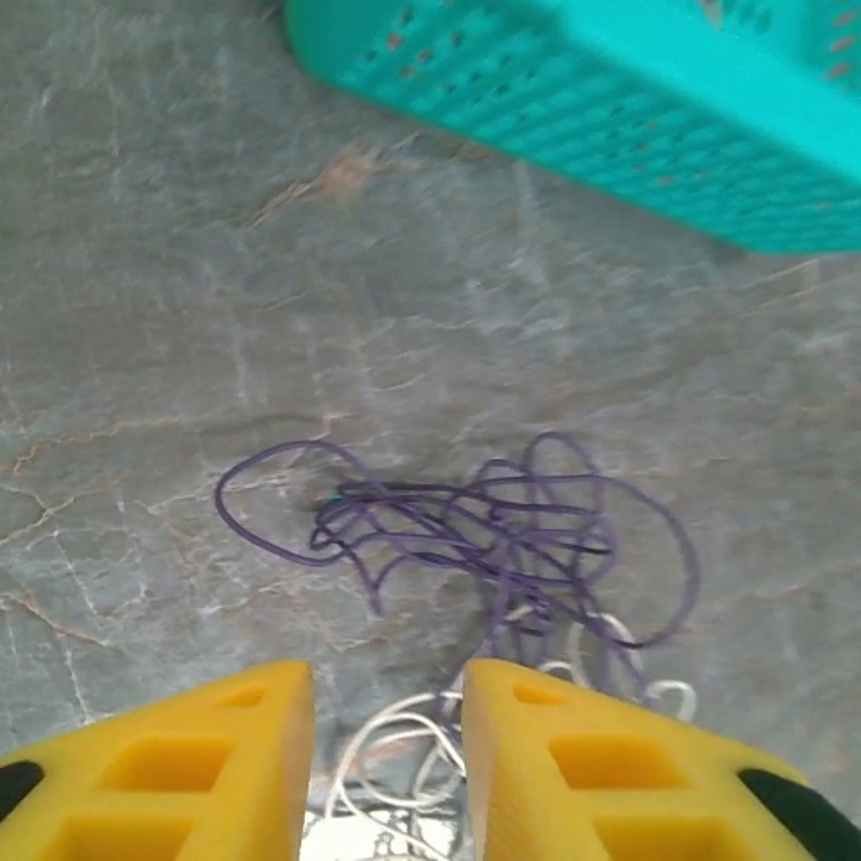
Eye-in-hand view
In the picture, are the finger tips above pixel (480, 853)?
yes

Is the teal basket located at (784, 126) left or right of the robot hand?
right

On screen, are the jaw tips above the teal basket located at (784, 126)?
no

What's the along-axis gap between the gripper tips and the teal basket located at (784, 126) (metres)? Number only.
0.07

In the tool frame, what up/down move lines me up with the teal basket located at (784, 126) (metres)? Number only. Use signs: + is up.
0.07

